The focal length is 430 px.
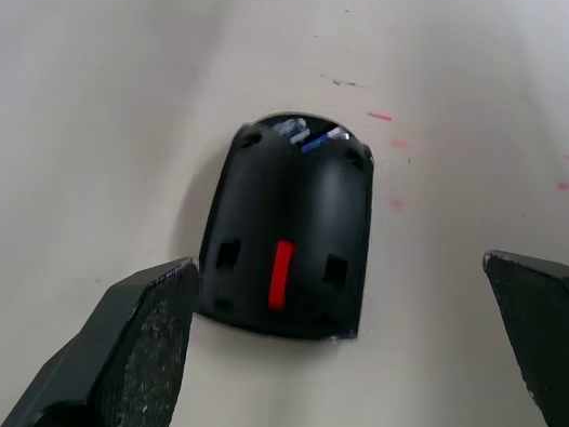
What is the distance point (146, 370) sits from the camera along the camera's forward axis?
0.07 meters

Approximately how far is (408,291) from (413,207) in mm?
42

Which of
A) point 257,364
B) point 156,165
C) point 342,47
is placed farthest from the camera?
point 342,47

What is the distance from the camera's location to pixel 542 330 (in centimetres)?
7.6

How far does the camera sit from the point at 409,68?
241 millimetres

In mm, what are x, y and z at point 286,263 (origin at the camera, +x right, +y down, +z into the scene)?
(1, 17, 141)

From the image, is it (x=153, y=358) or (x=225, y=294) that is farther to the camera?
(x=225, y=294)

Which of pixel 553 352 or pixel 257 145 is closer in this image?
pixel 553 352

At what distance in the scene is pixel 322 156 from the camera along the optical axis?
0.16 m

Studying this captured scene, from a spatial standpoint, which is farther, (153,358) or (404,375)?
(404,375)

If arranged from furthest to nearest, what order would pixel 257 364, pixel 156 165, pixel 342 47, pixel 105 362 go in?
pixel 342 47
pixel 156 165
pixel 257 364
pixel 105 362

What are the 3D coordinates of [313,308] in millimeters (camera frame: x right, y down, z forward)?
(10, 32, 140)

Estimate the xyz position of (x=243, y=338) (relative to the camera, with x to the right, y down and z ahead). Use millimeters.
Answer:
(-13, 42, 143)

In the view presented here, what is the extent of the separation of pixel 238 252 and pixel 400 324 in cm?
6.3

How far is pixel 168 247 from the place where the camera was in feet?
0.53

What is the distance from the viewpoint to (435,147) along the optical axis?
206 mm

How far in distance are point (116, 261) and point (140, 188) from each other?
0.03 metres

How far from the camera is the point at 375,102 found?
0.22 m

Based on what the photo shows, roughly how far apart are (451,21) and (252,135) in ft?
0.61

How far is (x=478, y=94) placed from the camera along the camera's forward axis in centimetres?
23.4

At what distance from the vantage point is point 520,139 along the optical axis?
0.22 meters

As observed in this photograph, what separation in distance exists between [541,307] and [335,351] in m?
0.08

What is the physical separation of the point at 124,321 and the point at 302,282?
81 mm
